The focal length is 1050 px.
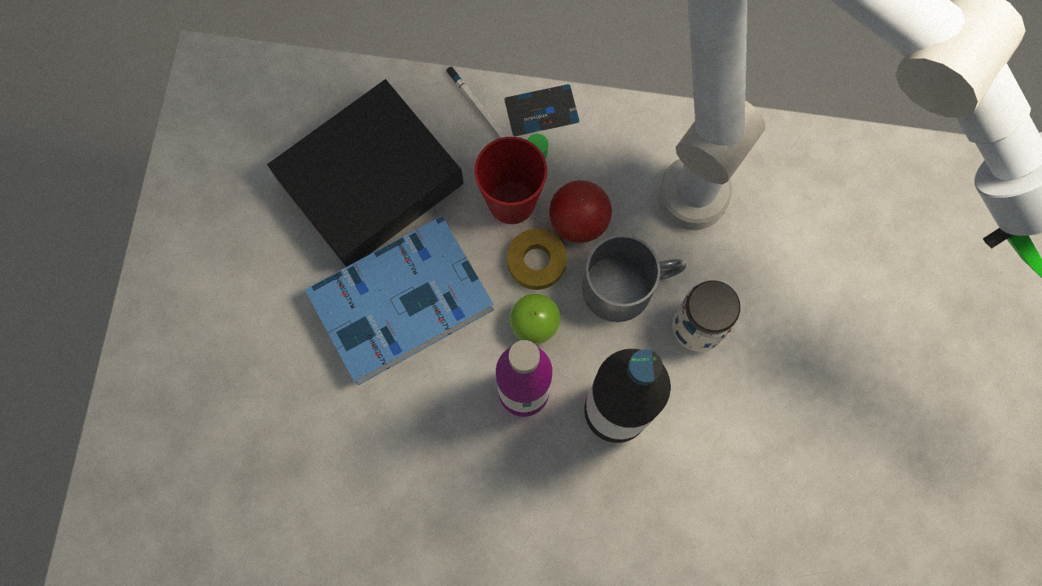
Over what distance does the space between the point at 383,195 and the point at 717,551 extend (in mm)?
565

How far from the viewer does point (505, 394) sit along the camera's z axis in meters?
1.111

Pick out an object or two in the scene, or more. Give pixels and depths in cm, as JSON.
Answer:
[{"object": "cup", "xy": [510, 177], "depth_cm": 129.4}, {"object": "bottle", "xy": [523, 378], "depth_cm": 105.9}]

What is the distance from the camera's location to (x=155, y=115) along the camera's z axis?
6.936 ft

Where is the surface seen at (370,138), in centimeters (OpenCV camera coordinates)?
(-18.0, -18.5, 126.6)

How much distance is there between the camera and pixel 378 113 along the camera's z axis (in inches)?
50.15

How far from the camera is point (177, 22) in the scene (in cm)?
216.4

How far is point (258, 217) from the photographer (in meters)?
1.295

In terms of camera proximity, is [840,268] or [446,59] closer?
[840,268]

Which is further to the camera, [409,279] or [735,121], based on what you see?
[409,279]

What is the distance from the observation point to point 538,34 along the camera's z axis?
2.157 m

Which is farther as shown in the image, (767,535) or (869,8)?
(767,535)

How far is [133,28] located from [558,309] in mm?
1373

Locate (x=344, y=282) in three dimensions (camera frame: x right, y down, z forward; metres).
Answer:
(-0.208, -0.012, 1.244)

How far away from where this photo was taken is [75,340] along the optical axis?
2.003 m

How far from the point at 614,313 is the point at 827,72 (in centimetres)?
114.8

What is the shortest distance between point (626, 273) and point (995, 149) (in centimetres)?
51.6

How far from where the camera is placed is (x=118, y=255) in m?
2.044
